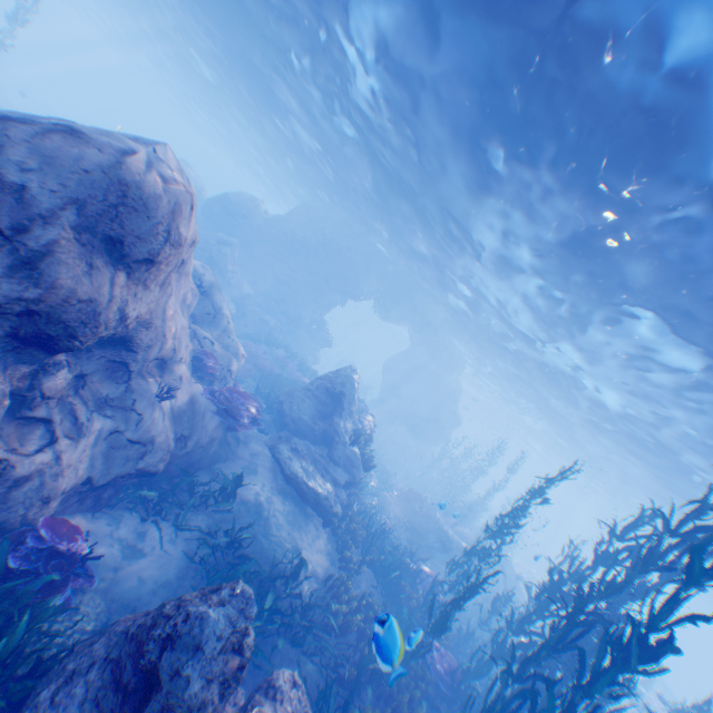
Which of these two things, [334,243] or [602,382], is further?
[334,243]

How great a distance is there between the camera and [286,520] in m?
9.74

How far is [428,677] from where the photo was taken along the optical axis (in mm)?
8977

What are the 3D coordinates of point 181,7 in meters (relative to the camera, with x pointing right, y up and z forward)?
(-10.14, 20.18, 20.59)

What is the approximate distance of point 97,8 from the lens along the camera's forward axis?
38.3 metres

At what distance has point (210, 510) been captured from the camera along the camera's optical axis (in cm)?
874

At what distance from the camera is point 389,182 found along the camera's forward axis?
18.2 m

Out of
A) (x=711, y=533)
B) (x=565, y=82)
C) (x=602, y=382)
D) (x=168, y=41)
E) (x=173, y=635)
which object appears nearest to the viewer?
(x=173, y=635)

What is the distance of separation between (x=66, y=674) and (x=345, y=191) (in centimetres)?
2540

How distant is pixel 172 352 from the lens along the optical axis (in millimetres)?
8516

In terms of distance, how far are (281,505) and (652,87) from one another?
40.6 feet

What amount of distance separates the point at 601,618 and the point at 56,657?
8471mm

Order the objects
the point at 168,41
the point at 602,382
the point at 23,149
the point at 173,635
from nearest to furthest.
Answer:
the point at 173,635 → the point at 23,149 → the point at 602,382 → the point at 168,41

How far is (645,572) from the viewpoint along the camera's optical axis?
6305 mm

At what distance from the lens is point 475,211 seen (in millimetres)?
14375

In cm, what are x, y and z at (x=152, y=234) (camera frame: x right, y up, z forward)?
(-327, 195, 571)

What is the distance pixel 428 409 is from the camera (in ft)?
121

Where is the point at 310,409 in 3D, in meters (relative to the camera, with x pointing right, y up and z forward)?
(-1.83, -2.10, 14.14)

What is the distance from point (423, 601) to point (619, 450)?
2075 cm

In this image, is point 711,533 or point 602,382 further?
point 602,382

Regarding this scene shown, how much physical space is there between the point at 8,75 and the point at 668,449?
7873 cm

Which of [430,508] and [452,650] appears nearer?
[452,650]

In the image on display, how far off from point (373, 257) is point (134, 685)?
95.6 ft
